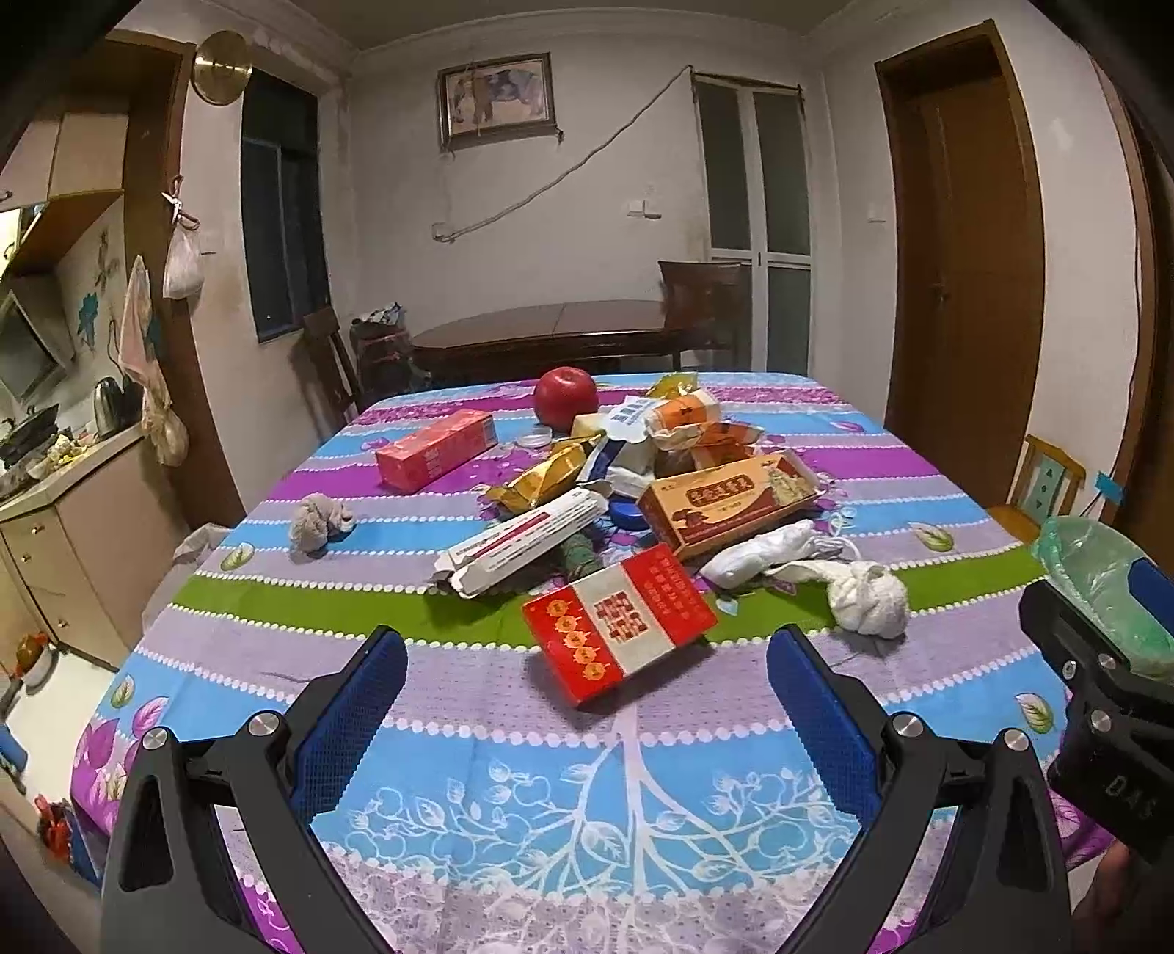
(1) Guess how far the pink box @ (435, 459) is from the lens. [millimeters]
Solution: 442 mm
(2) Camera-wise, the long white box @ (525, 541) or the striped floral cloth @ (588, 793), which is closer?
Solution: The striped floral cloth
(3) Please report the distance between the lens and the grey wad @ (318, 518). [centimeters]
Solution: 33.7 cm
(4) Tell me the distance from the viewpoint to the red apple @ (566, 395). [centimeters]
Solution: 51.0 cm
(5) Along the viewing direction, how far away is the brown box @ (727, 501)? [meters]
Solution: 0.310 m
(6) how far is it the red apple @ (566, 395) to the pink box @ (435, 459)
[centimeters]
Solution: 16.7 cm
